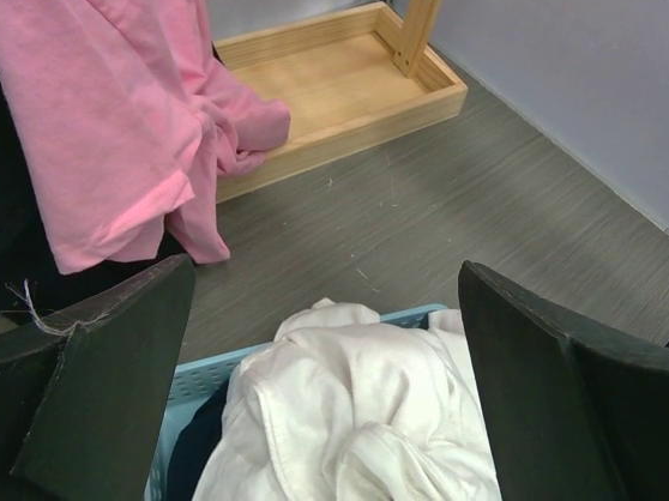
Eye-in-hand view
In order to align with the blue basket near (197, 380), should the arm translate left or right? Left, I think.
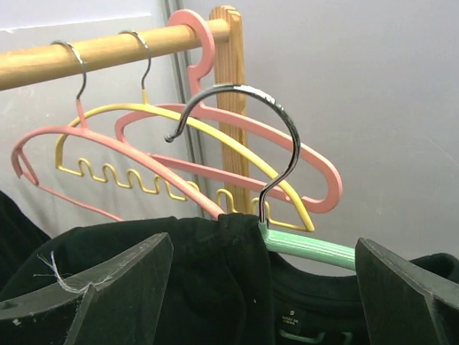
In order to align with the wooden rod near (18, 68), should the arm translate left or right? Left, I think.
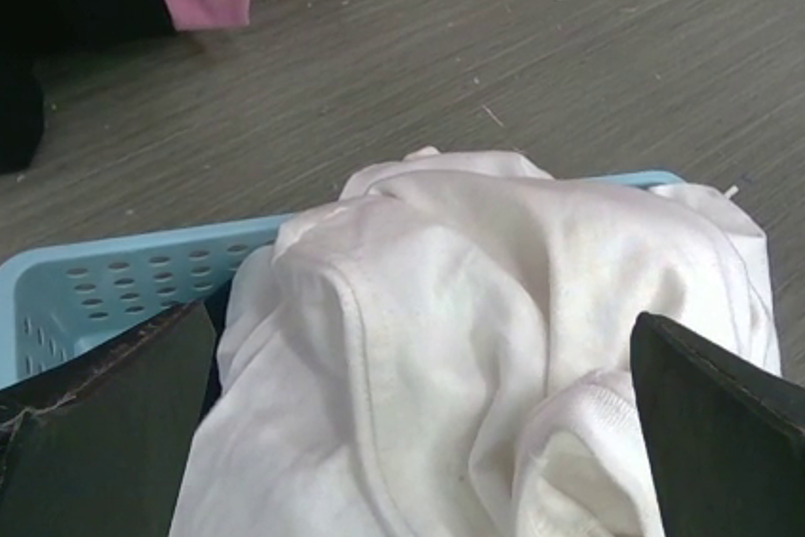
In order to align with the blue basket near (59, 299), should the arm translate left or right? Left, I think.
